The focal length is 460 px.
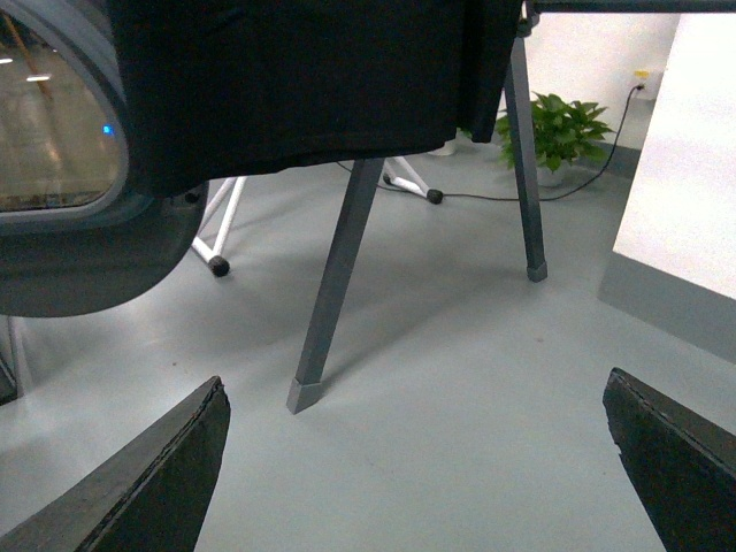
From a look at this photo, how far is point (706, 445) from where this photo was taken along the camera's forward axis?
0.243ft

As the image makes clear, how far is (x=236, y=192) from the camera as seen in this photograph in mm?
1181

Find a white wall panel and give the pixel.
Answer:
[683, 174]

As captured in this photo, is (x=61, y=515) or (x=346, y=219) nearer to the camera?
(x=61, y=515)

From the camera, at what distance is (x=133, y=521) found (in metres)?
0.067

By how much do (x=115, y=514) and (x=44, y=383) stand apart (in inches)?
38.47

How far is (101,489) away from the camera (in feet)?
0.222

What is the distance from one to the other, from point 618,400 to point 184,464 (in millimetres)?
86

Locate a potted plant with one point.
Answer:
(557, 132)

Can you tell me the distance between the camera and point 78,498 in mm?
67

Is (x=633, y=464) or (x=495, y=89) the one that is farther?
(x=495, y=89)

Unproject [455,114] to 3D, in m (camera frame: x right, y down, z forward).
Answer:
(0.103, -0.197, 0.537)

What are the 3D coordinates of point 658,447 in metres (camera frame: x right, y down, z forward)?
(0.053, 0.030, 0.083)

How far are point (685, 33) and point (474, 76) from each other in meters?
0.475

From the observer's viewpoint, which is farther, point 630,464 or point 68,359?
point 68,359

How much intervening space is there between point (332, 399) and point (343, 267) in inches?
11.45

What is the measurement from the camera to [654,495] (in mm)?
85

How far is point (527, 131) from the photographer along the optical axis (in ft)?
2.799

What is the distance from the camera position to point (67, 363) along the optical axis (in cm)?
88.2
